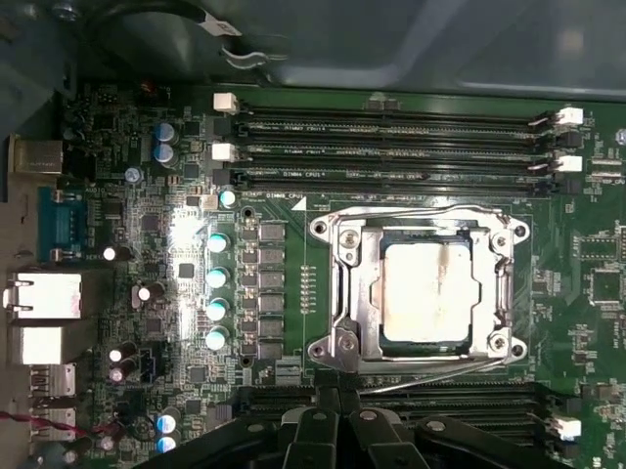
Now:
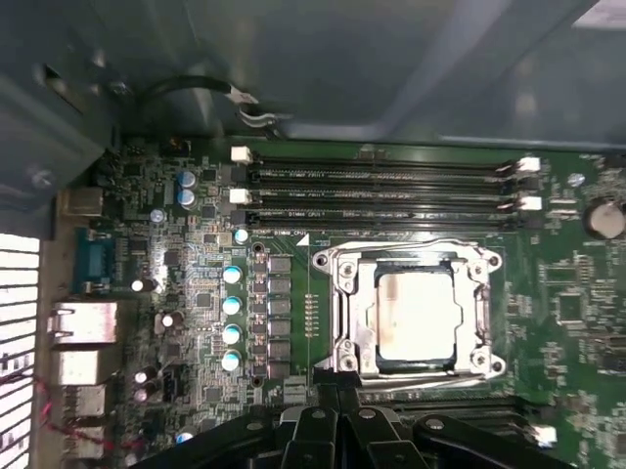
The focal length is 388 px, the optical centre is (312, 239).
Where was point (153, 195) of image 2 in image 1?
[127, 151]
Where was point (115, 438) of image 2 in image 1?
[93, 418]
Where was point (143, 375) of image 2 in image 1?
[117, 353]
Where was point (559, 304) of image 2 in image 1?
[594, 281]
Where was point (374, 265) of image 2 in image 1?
[380, 234]
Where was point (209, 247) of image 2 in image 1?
[192, 211]
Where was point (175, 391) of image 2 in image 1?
[154, 371]
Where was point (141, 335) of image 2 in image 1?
[117, 309]
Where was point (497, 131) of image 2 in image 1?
[533, 75]
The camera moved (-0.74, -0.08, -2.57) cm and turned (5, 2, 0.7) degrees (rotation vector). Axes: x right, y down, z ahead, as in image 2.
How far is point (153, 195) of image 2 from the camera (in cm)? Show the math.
Same point in image 1: (127, 151)
Lens distortion: small
With the camera's turn undone = (127, 151) rotated by (-5, -2, -0.7) degrees = (112, 187)
Parallax in x = 112 - 153 = -41 px
Pixels from centre = 112 - 312 = -200 px
Depth = (focal length * move right - pixels from centre * move ahead) / parallax = (388 * (-0.74) - (-200) * (-2.57)) / (-41) = (-287.12 - 514) / (-41) = -801.12 / (-41) = 19.5 cm
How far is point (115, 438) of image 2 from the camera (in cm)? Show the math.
Same point in image 1: (93, 418)
Lens distortion: small
With the camera's turn undone = (93, 418) rotated by (-5, -2, -0.7) degrees = (66, 468)
Parallax in x = 66 - 115 = -49 px
Pixels from centre = 66 - 312 = -246 px
Depth = (focal length * move right - pixels from centre * move ahead) / parallax = (388 * (-0.74) - (-246) * (-2.57)) / (-49) = (-287.12 - 632.22) / (-49) = -919.34 / (-49) = 18.8 cm
